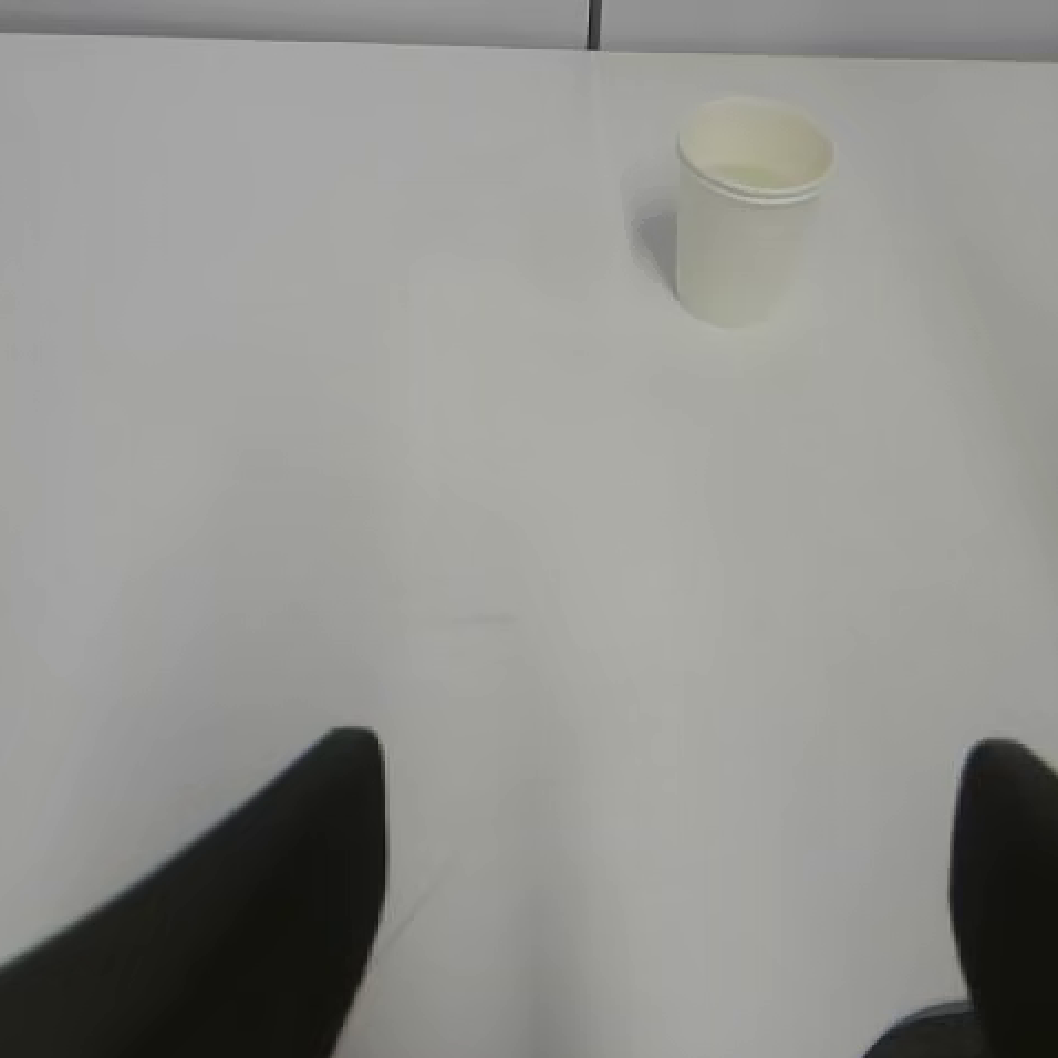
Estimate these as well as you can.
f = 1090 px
In which direction, left or right, would the paper cup seen at (758, 160) travel across the frame if it were brought toward the middle? Answer: left
Where would you grab the paper cup seen at (758, 160), its right or left side, to pull it out toward the nearest side edge of the image? Answer: right
